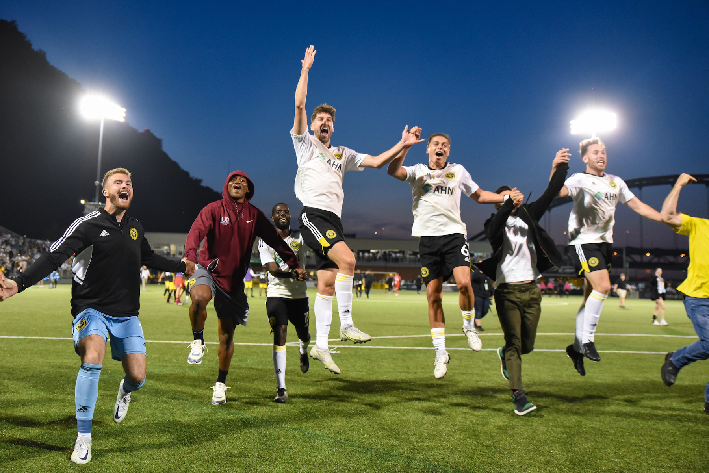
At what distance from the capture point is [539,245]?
6004 mm

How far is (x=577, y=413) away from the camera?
5590 millimetres

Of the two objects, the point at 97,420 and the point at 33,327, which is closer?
the point at 97,420

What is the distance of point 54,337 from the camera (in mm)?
10336

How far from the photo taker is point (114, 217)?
14.6ft

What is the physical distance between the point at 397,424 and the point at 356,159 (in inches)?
140

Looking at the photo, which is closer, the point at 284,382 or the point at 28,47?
the point at 284,382

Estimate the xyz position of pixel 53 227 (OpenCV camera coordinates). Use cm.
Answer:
(-5116, -161, 7500)

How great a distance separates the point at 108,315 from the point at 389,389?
4059mm

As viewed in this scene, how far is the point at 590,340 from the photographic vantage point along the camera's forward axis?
634cm

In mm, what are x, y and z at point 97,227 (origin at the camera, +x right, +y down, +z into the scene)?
(-2473, -87, 4242)

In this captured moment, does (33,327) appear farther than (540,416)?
Yes

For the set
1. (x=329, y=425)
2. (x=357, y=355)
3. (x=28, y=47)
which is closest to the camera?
(x=329, y=425)

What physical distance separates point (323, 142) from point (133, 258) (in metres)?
3.00

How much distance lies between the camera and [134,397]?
228 inches

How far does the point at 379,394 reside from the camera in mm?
6316

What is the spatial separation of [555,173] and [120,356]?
568 centimetres

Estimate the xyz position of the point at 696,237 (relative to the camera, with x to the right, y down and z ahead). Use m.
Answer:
(4.60, 0.01, 5.94)

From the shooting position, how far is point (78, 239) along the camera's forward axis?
158 inches

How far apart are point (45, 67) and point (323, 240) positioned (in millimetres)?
96798

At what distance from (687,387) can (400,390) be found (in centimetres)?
478

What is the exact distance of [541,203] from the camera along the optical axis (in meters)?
5.99

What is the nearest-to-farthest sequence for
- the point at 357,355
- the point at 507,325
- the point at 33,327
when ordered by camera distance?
the point at 507,325 → the point at 357,355 → the point at 33,327
